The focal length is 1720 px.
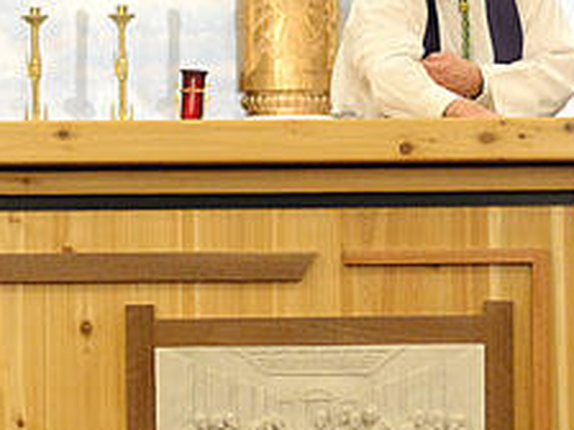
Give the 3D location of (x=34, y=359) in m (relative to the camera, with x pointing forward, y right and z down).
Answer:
(3.59, -0.53, 0.30)

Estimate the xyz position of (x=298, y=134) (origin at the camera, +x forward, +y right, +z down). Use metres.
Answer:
(3.54, 0.02, -0.17)

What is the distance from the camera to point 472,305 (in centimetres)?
360

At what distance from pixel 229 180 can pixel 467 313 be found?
0.57 meters

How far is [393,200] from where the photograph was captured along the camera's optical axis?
142 inches

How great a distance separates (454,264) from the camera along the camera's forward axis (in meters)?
3.60

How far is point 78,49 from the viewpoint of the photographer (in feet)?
30.3

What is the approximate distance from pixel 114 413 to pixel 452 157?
883mm

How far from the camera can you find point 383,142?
3549 millimetres

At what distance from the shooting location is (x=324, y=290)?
3595 mm

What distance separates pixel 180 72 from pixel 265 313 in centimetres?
548

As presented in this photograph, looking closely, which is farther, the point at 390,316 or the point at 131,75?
the point at 131,75

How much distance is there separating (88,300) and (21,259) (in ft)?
0.53

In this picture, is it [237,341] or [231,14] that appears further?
[231,14]

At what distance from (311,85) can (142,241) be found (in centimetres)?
490

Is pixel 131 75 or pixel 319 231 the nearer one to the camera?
pixel 319 231

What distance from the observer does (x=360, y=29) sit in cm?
429

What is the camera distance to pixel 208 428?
11.7ft

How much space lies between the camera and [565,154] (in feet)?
11.6

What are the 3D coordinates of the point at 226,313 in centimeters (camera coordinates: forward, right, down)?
(359, -13, 21)

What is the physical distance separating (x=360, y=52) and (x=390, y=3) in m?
0.16
